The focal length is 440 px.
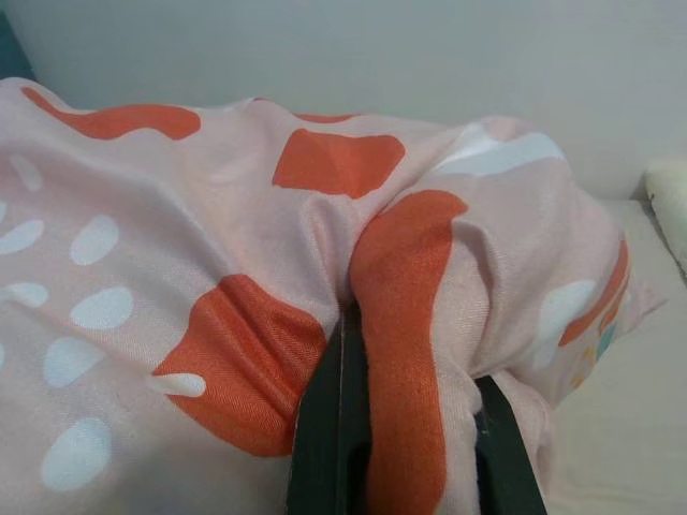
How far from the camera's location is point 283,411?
8.6 centimetres

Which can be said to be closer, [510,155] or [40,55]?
[510,155]

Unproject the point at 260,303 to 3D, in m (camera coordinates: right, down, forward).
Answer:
(-0.018, 0.011, 0.094)

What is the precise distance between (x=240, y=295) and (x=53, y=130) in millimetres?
74

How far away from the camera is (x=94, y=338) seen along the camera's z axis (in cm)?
9.4

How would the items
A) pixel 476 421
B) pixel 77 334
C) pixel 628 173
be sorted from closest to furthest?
pixel 476 421, pixel 77 334, pixel 628 173

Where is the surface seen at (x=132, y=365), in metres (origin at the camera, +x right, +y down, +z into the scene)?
(-0.045, 0.024, 0.091)

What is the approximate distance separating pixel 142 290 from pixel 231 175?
0.04m

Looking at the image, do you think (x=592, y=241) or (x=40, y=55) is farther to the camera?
(x=40, y=55)

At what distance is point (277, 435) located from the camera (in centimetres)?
8.6

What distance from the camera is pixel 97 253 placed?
10.7cm

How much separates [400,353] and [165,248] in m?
0.06

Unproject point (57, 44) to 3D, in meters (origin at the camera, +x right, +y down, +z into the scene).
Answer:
(-0.549, -0.398, 0.826)

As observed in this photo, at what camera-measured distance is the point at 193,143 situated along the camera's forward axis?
125 mm

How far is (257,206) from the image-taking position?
11.2 centimetres

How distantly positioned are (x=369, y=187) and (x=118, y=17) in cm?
90.2

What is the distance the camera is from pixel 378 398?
69mm

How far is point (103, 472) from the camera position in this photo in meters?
0.08

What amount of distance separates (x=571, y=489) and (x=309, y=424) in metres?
0.49

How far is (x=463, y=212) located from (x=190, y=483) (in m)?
0.07

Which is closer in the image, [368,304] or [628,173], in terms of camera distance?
[368,304]

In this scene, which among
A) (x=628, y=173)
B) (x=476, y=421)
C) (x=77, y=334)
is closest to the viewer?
(x=476, y=421)

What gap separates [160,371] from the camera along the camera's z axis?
91 mm
